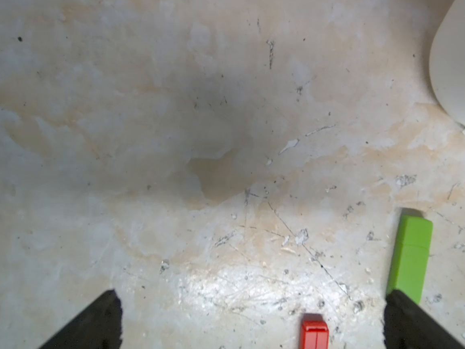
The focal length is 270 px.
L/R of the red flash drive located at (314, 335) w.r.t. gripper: Right.
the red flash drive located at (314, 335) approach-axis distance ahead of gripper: 0.039 m.
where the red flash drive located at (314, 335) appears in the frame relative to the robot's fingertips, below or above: Below.
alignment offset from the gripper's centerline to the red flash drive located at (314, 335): Right: 0.032 m, then down: 0.086 m.
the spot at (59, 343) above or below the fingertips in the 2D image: Below.
